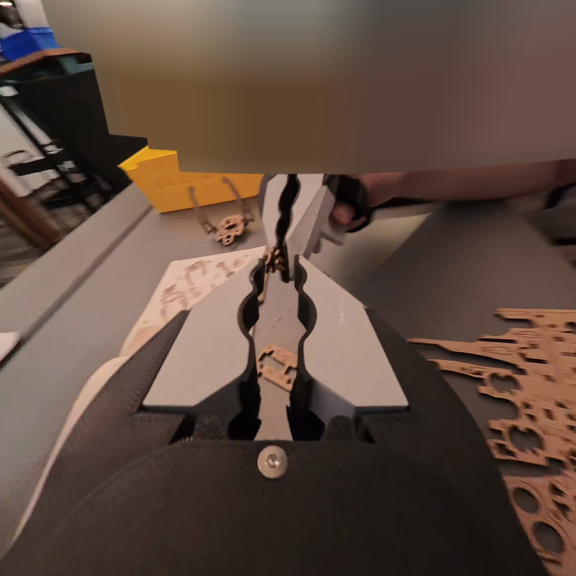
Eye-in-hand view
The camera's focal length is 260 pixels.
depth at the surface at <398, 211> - 13 in
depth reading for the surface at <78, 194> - 64 in
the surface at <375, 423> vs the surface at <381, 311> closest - the surface at <375, 423>
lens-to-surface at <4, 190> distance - 78 in
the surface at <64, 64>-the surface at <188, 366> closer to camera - the surface at <188, 366>
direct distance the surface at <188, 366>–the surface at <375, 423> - 2 in
